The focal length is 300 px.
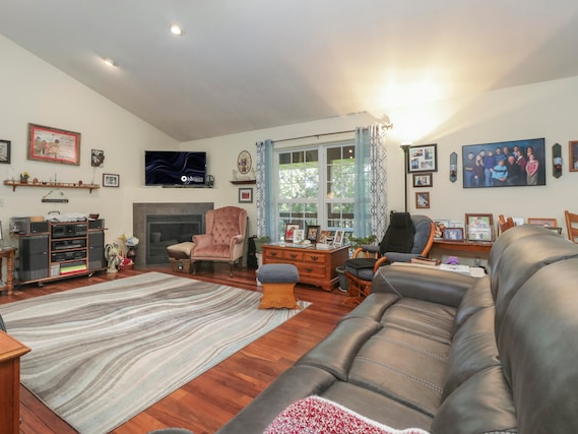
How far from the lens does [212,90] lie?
4.25 metres

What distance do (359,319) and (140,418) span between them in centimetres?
127

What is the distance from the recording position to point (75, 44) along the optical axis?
12.3 ft

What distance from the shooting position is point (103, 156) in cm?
495

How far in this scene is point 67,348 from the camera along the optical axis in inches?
88.0

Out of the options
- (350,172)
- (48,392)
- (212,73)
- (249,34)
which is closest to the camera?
(48,392)

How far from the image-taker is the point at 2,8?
3339mm

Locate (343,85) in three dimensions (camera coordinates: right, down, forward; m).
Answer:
(0.67, -1.62, 3.73)

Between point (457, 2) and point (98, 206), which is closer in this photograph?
point (457, 2)

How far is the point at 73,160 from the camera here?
458 centimetres

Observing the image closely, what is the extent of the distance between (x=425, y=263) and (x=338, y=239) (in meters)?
1.76

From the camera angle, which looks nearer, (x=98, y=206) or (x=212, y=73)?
(x=212, y=73)

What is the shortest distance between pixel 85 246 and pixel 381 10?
15.8 ft

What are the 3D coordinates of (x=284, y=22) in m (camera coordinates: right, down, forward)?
(-0.04, -1.89, 2.91)

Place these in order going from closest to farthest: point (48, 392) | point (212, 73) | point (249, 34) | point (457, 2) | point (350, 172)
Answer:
point (48, 392), point (457, 2), point (249, 34), point (212, 73), point (350, 172)

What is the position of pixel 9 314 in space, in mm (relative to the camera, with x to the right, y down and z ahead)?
(-2794, 974, 2895)

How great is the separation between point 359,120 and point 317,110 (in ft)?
2.03

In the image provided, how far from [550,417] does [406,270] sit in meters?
1.81

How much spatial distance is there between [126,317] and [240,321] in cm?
112

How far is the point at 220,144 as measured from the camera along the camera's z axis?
5.68m

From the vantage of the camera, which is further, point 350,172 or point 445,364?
point 350,172

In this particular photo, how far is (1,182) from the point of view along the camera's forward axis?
385 cm

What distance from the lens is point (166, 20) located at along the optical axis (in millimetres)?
3118
